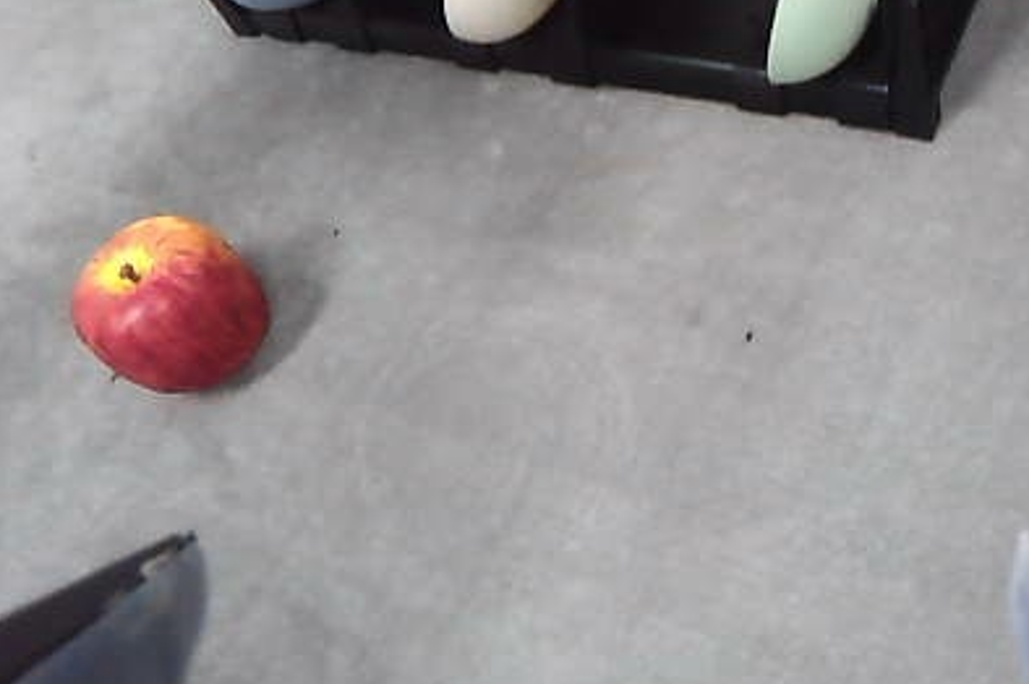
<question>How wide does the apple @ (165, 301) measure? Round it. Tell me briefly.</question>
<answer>It measures about 8 centimetres.</answer>
